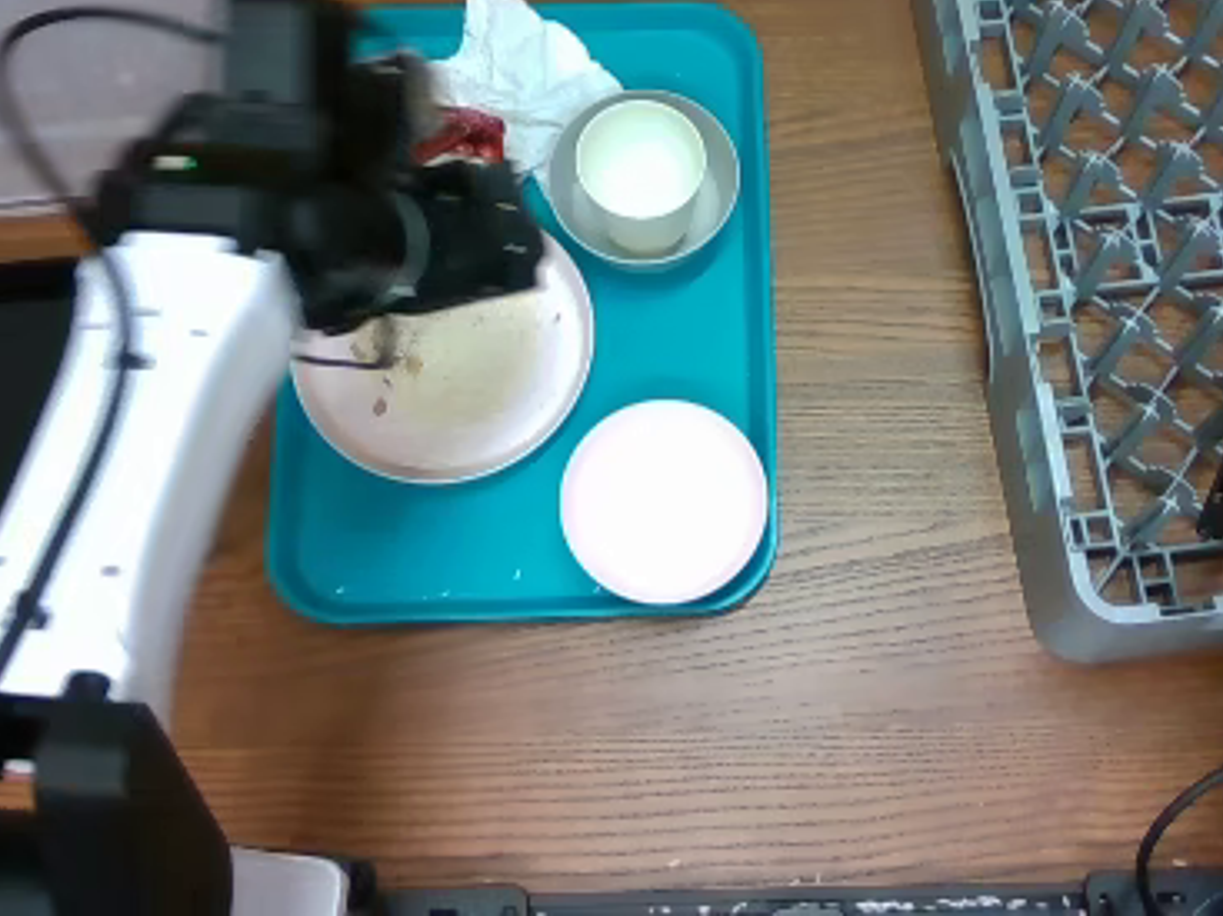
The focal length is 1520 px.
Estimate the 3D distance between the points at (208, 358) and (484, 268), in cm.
22.6
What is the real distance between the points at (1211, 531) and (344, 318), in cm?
42.9
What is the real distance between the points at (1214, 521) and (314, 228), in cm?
43.8
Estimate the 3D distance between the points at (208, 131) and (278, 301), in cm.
11.4
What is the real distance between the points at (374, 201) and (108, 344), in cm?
19.2
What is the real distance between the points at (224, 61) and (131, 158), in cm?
7.1
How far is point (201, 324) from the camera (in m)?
0.51
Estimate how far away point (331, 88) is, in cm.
63.3
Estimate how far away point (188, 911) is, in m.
0.45
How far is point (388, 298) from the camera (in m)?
0.71
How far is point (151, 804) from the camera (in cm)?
41.6
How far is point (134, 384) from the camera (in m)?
0.49
